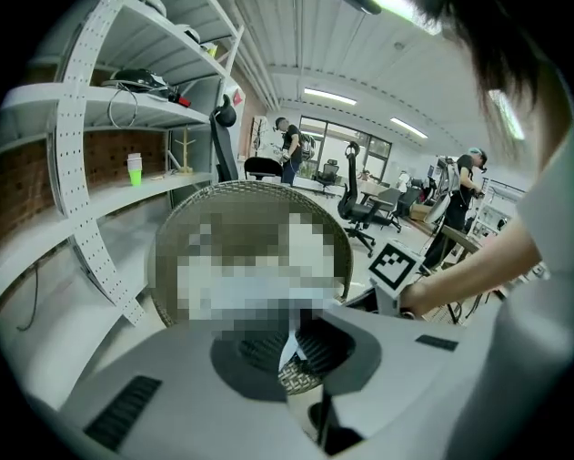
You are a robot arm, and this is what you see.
Query: From the camera, how far is the spot at (352,132) in metres? Leave out the unit.
Result: 3.80
Query: dist the spot at (339,189) to the spot at (314,176) in metres? Leave out the unit.
Result: 0.97
Query: camera to the spot at (339,189) distance pls
Answer in metres. Leave out the unit.
Result: 4.40
Query: distance from camera to the spot at (396,144) in metres? Leave out the unit.
Result: 3.58
